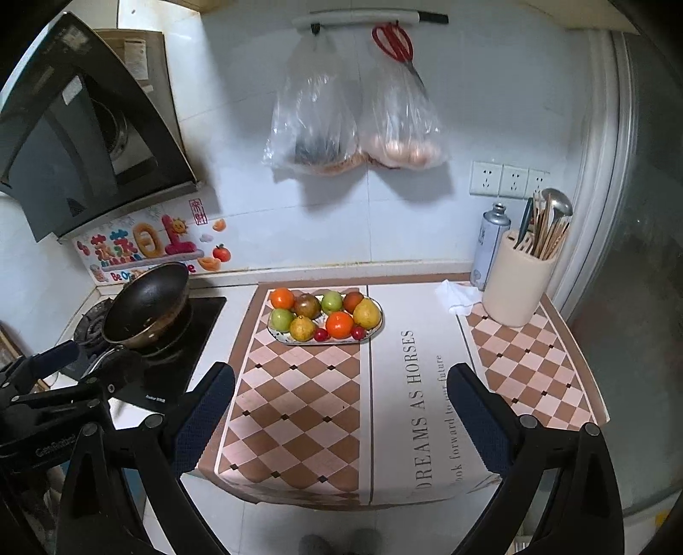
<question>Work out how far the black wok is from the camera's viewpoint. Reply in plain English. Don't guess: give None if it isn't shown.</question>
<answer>The camera is 65.2 centimetres from the black wok.</answer>
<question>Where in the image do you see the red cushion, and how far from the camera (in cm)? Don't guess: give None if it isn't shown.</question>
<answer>None</answer>
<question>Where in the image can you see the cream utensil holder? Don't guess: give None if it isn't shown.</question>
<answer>(x=519, y=280)</answer>
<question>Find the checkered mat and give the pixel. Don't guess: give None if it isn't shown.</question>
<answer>(x=299, y=406)</answer>
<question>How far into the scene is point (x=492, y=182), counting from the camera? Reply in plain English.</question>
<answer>Looks like 55.9 centimetres.</answer>
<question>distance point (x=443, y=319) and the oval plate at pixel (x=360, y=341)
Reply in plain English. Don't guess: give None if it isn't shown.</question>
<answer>~21.9 centimetres</answer>
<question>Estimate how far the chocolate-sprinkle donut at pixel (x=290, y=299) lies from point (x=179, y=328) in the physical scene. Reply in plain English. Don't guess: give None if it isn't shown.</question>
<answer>None</answer>
